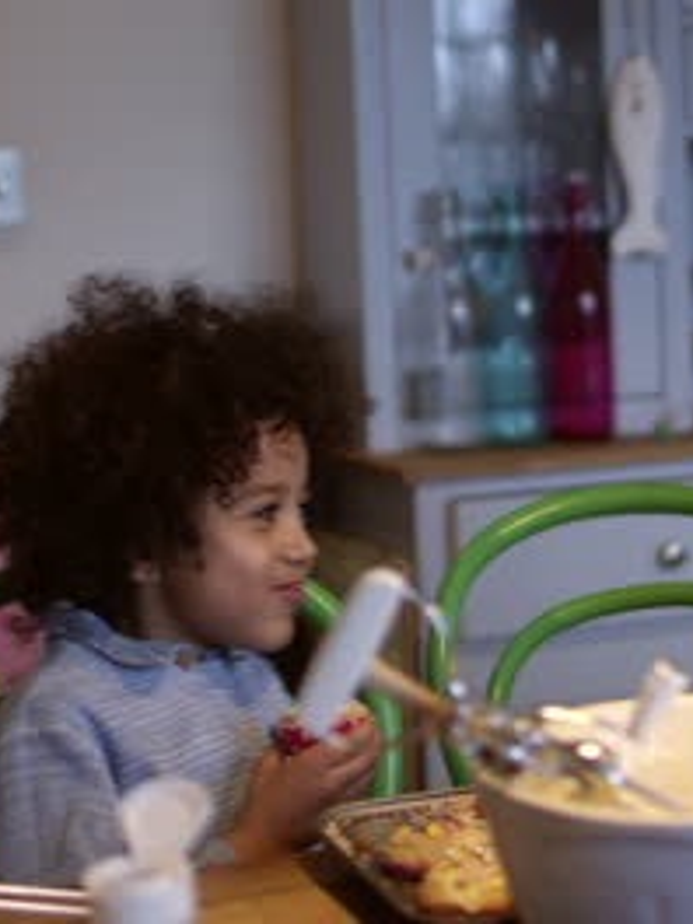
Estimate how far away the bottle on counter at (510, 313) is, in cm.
283.4
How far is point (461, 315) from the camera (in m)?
2.81
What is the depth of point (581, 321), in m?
2.85
